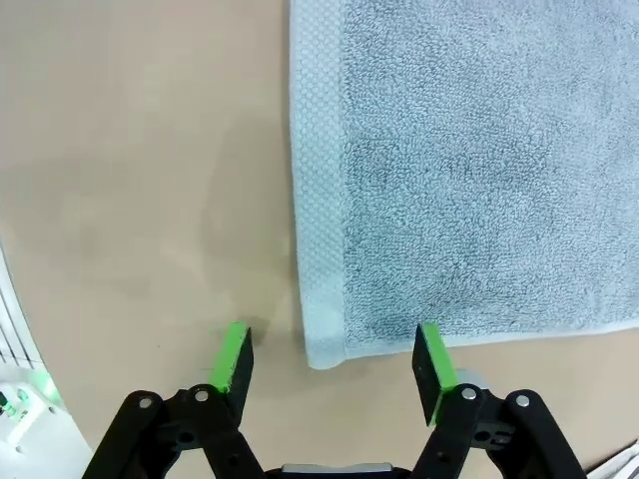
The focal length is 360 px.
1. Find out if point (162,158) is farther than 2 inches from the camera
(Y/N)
Y.
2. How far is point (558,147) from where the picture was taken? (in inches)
5
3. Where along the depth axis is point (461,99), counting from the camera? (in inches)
5
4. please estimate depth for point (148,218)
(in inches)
5
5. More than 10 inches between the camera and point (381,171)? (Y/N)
N.
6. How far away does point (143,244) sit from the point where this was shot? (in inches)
5
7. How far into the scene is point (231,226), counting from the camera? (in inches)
5
